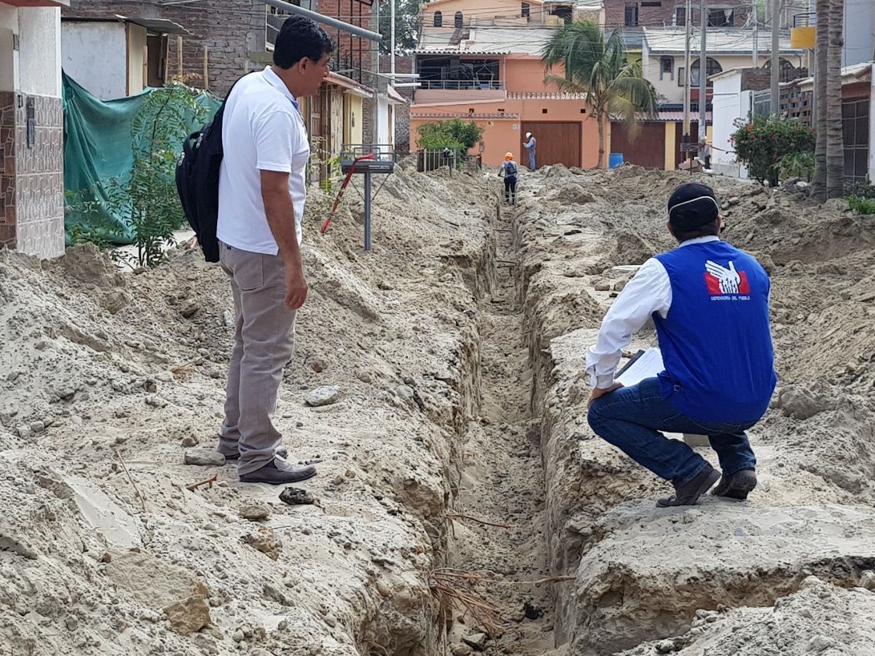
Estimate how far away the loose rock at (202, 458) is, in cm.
611.3
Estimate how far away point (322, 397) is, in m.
8.05
